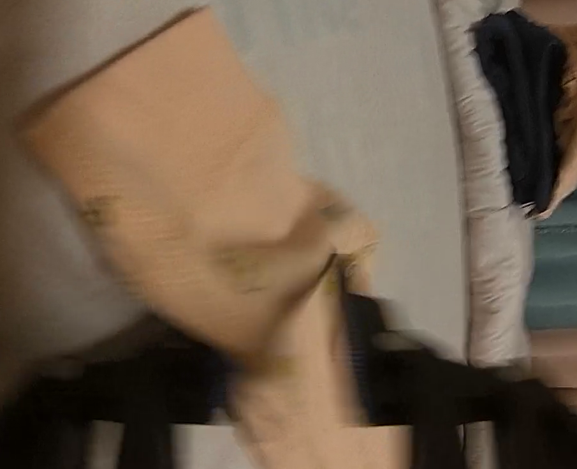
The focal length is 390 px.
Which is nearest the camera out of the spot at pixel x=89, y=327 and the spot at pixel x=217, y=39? The spot at pixel x=89, y=327
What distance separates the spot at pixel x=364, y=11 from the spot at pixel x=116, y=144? Roughly 201 mm
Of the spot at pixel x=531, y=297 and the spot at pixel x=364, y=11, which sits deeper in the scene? The spot at pixel x=531, y=297
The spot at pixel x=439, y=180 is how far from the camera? Roughly 365 mm
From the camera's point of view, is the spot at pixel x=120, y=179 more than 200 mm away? No
